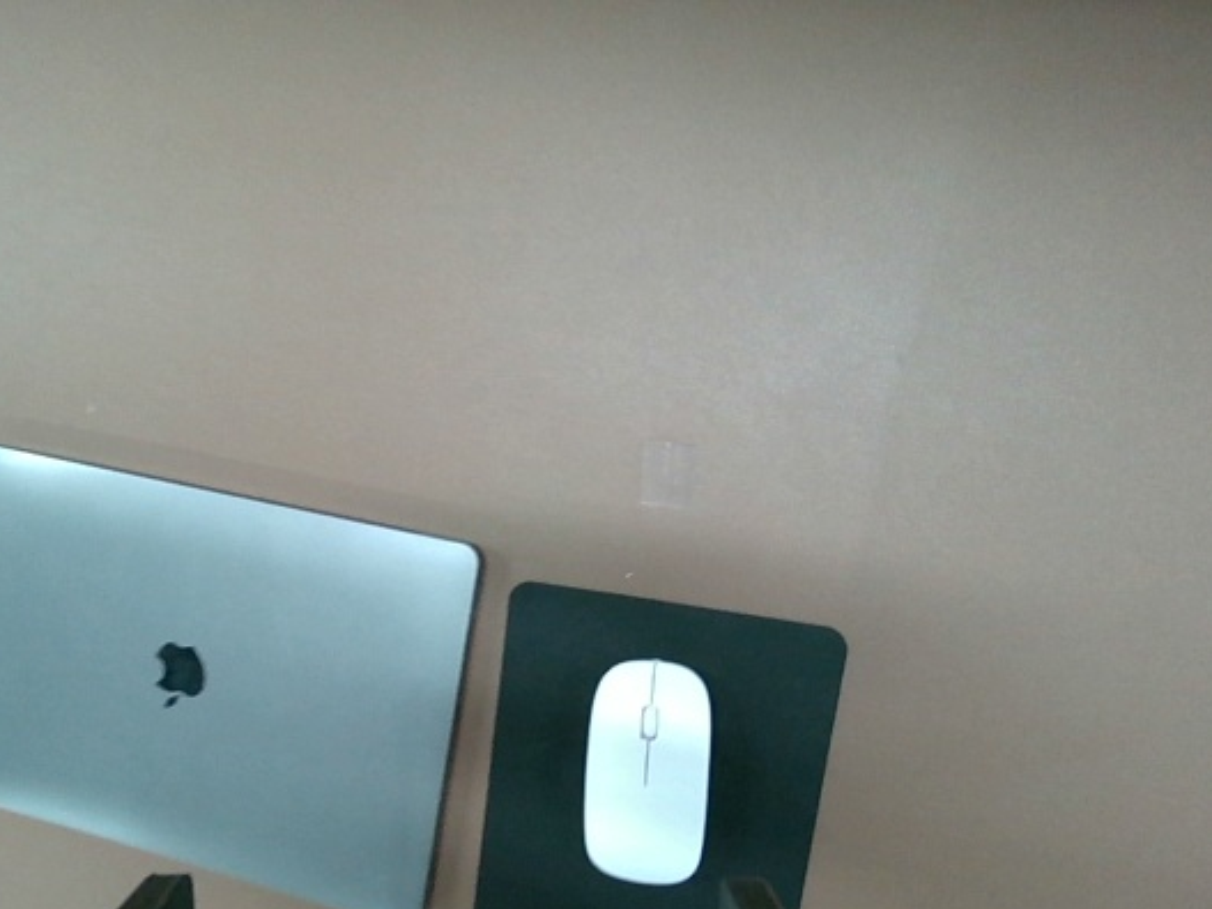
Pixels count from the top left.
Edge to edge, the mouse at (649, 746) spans 5.7 cm.
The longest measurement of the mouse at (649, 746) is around 11.3 cm.
